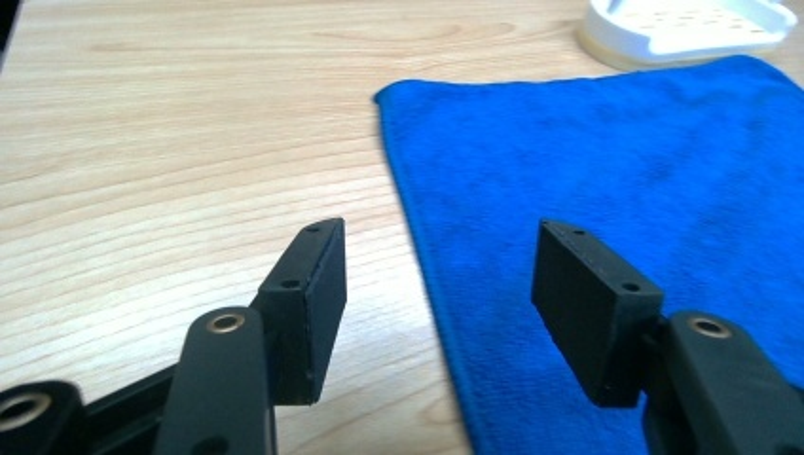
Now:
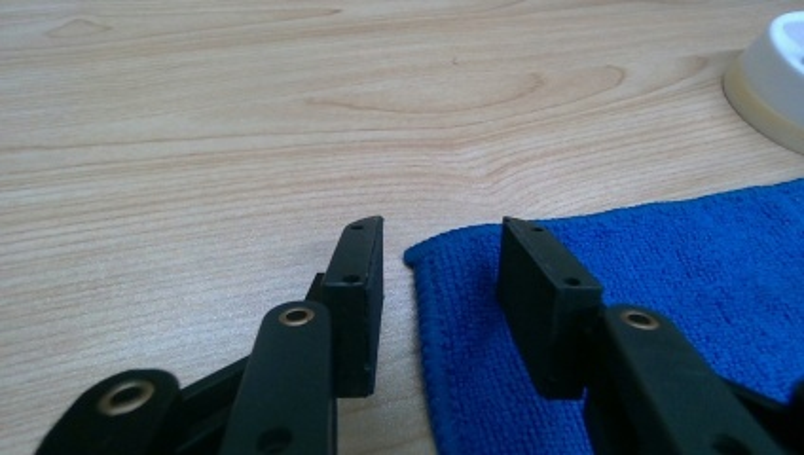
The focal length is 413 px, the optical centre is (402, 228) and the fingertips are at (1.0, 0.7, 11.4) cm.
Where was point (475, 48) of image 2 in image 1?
[418, 11]
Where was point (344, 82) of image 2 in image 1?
[336, 25]
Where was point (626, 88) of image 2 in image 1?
[514, 33]
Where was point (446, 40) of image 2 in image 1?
[399, 7]
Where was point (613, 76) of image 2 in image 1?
[505, 28]
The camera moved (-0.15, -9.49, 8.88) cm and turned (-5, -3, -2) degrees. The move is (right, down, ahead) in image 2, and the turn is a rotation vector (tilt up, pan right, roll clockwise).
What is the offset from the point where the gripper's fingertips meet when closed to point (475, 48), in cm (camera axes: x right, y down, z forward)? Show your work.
Match in image 1: (418, 11)
Lens distortion: small
Without the rotation = (418, 11) rotated by (5, 3, 2) degrees = (450, -37)
Parallax in y = -37 - 48 = -85 px
Pixels from centre = -37 - 228 = -265 px
Depth = (focal length × move down - pixels from centre × move ahead) / parallax = (413 × (-9.49) - (-265) × 8.88) / (-85) = (-3919.37 - (-2353.2)) / (-85) = -1566.17 / (-85) = 18.4 cm
Right of the camera = (x - centre x) × depth / focal length = (475 - 402) × 18.4 / 413 = 3.3 cm
Down from the camera = (y - centre y) × depth / focal length = (48 - 228) × 18.4 / 413 = -8.0 cm
Offset = (right, down, depth) - fingertips = (3.3, -8.0, 18.4) - (1.0, 0.7, 11.4) = (2.3, -8.7, 7.0) cm
If I closed now, would that point be between the fingertips? no
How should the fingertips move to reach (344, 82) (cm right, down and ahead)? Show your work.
Match in image 1: (336, 25)
Lens distortion: small
Without the rotation = (336, 25) rotated by (5, 3, 2) degrees = (363, -22)
Parallax in y = -22 - 82 = -104 px
Pixels from centre = -22 - 228 = -250 px
Depth = (focal length × move down - pixels from centre × move ahead) / parallax = (413 × (-9.49) - (-250) × 8.88) / (-104) = (-3919.37 - (-2220)) / (-104) = -1699.37 / (-104) = 16.3 cm
Right of the camera = (x - centre x) × depth / focal length = (344 - 402) × 16.3 / 413 = -2.3 cm
Down from the camera = (y - centre y) × depth / focal length = (82 - 228) × 16.3 / 413 = -5.8 cm
Offset = (right, down, depth) - fingertips = (-2.3, -5.8, 16.3) - (1.0, 0.7, 11.4) = (-3.3, -6.5, 4.9) cm
If I closed now, would that point be between the fingertips? no
